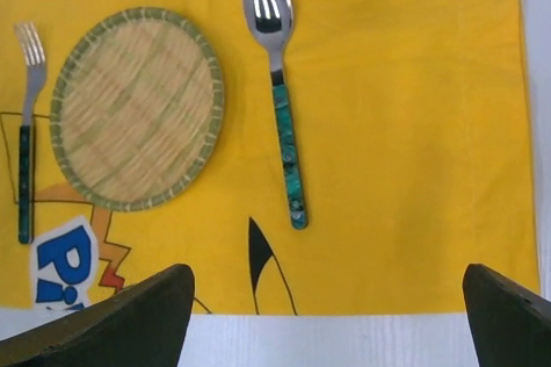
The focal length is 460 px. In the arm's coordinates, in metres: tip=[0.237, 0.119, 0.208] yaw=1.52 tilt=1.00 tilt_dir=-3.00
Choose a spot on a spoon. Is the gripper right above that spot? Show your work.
Spoon: pixel (267, 4)
Where the gripper would land: (406, 264)
Gap right in the picture ~ -0.105 m
Gap up in the picture ~ 0.205 m
Picture right, in the arm's axes = (cos(yaw), sin(yaw)) = (cos(1.52), sin(1.52)) = (0.051, 0.999)
Picture up, in the arm's axes = (-sin(yaw), cos(yaw)) = (-0.999, 0.051)
Move = gap right * picture right + gap up * picture up = -0.105 * (0.051, 0.999) + 0.205 * (-0.999, 0.051) = (-0.210, -0.094) m
New position = tip + move = (0.237, 0.119) + (-0.210, -0.094) = (0.027, 0.025) m
Distance to move = sqrt((-0.210)**2 + (-0.094)**2) = 0.230 m
Lined up (within 0.02 m)? 0.230 >= 0.02, so no
